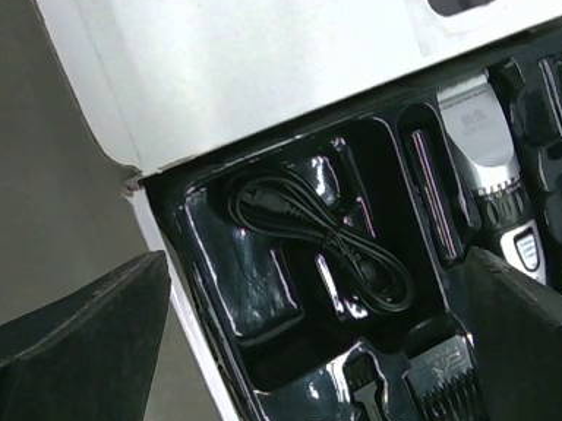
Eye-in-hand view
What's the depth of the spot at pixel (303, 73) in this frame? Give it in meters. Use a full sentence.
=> Seen from the camera, the spot at pixel (303, 73) lies at a depth of 0.229 meters.
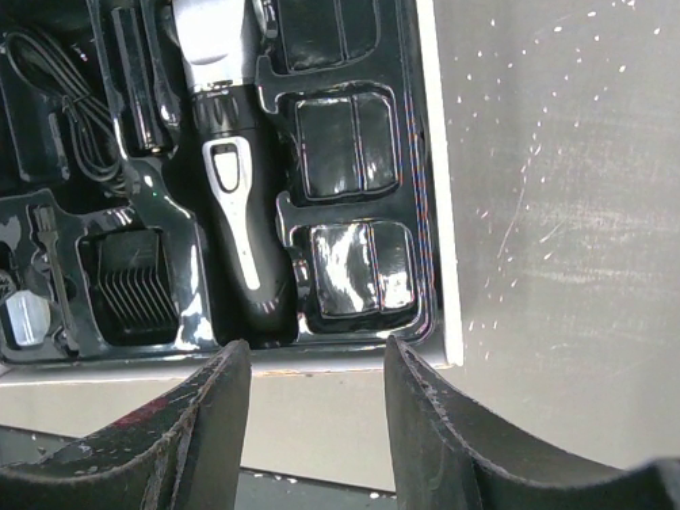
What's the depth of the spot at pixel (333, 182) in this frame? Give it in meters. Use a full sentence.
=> Seen from the camera, the spot at pixel (333, 182) lies at a depth of 0.254 meters.
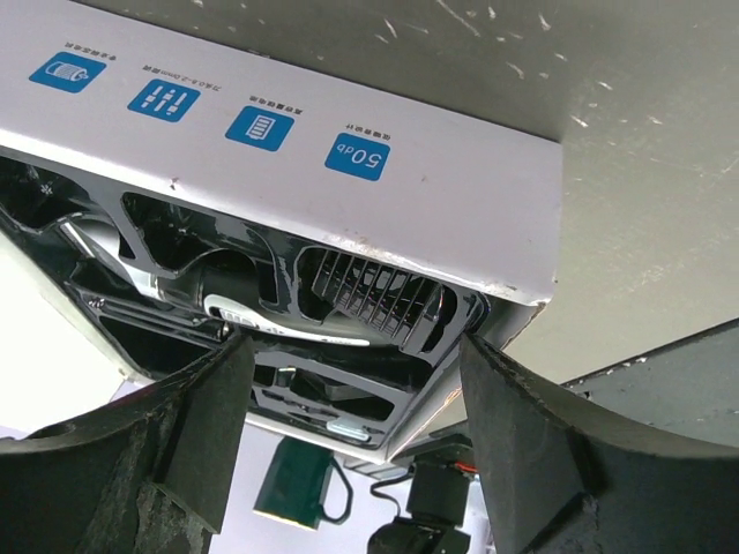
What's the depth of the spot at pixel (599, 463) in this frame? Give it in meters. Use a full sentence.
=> Seen from the camera, the spot at pixel (599, 463) lies at a depth of 0.062 meters.
